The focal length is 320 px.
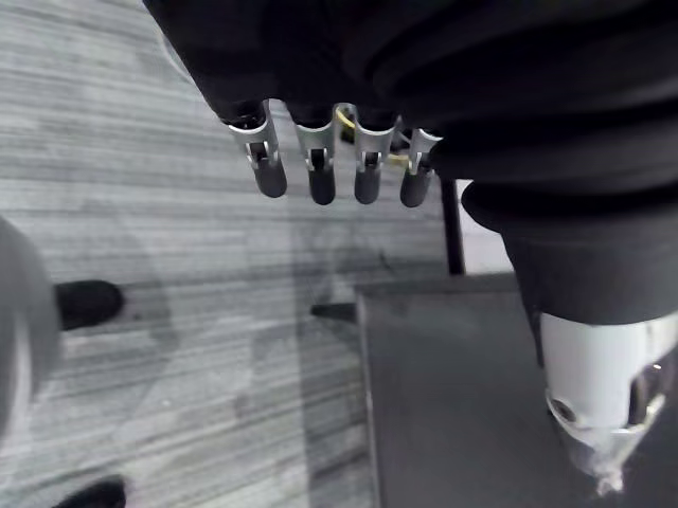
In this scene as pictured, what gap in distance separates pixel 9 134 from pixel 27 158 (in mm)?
43

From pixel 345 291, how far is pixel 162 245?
1.271 feet

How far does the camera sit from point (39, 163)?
51.0cm

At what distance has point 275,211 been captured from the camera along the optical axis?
0.691m

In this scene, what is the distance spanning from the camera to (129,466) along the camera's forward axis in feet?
1.710

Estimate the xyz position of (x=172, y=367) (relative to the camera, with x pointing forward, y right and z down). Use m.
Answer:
(0.564, -0.309, 0.184)

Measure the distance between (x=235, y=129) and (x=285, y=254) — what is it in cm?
58.0

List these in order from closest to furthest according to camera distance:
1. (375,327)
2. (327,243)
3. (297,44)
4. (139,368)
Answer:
(297,44)
(375,327)
(139,368)
(327,243)

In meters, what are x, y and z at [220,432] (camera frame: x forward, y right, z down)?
(0.592, -0.234, 0.312)

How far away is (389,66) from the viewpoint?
0.200 feet

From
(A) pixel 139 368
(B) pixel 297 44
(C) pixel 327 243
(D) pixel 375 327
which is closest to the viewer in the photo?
(B) pixel 297 44

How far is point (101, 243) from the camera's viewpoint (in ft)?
1.757

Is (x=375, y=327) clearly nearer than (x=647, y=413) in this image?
No

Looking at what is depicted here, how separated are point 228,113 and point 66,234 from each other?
58.6 cm

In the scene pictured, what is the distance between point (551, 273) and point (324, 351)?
67.9 cm

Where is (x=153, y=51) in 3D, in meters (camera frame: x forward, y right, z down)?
(0.616, -0.374, -0.407)

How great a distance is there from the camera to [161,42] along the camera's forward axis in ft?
2.062

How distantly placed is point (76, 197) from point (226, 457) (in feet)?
1.714

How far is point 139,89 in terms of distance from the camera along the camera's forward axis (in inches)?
23.39

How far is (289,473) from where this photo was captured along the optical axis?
0.649m

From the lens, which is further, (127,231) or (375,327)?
(127,231)

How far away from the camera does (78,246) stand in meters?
0.521

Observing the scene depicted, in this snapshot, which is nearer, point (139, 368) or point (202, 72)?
point (202, 72)
